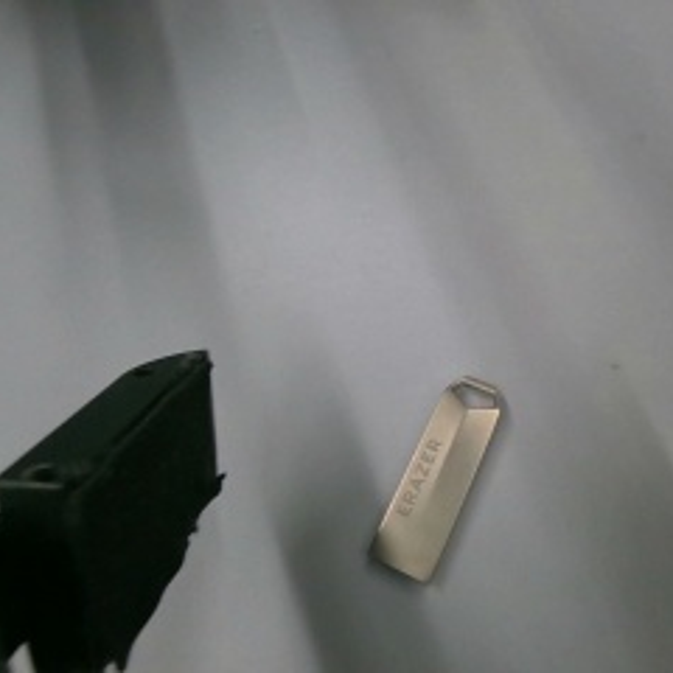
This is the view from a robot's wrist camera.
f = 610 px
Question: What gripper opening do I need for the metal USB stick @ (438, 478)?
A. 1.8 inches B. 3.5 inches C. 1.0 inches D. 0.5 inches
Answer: D.

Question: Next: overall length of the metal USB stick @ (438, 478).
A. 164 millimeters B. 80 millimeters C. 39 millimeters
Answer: C.

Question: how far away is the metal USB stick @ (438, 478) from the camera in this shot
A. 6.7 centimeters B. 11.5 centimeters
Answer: B.

